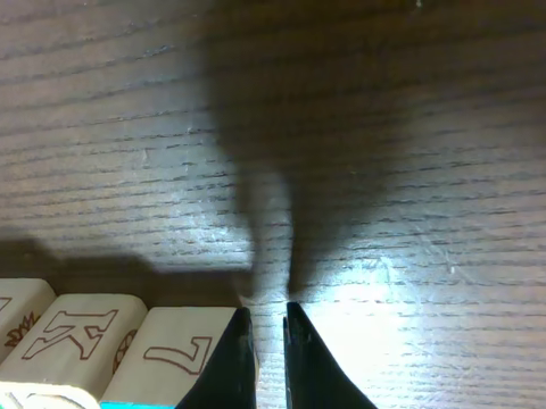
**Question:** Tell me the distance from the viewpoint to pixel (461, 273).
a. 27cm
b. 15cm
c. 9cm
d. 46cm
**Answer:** c

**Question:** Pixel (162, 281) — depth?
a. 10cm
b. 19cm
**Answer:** a

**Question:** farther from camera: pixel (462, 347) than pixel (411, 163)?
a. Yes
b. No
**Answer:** a

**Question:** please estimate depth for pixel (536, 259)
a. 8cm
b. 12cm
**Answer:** a

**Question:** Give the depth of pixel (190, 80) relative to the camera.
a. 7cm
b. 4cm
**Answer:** a

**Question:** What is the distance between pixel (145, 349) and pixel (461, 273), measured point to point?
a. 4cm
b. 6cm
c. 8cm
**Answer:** c

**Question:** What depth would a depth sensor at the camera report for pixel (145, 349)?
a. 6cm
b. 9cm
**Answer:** b

